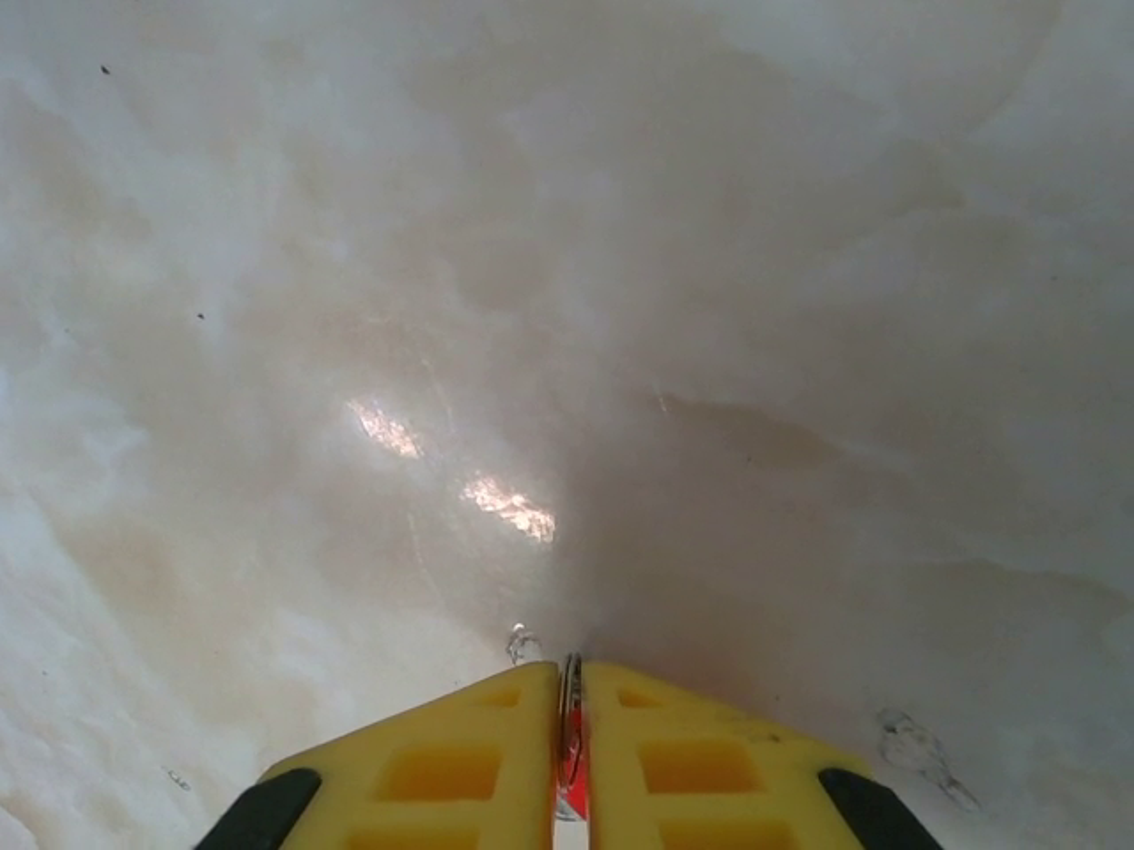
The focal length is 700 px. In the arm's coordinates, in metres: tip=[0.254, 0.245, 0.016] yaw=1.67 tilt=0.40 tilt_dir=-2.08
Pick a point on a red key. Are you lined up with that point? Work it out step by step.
Red key: pixel (573, 765)
Going straight down, the gripper lands at: (589, 665)
Gap right in the picture ≈ -0.001 m
Gap up in the picture ≈ -0.015 m
Picture right, in the arm's axes = (cos(yaw), sin(yaw)) = (cos(1.67), sin(1.67)) = (-0.099, 0.995)
Picture up, in the arm's axes = (-sin(yaw), cos(yaw)) = (-0.995, -0.099)
Move = gap right × picture right + gap up × picture up = -0.001 × (-0.099, 0.995) + (-0.015) × (-0.995, -0.099) = (0.015, 0.000) m
Goal = tip + move = (0.254, 0.245) + (0.015, 0.000) = (0.269, 0.245) m
Length of the move = √(0.015² + 0.000²) = 0.015 m
Lined up (within 0.02 m)? 0.015 < 0.02, so yes
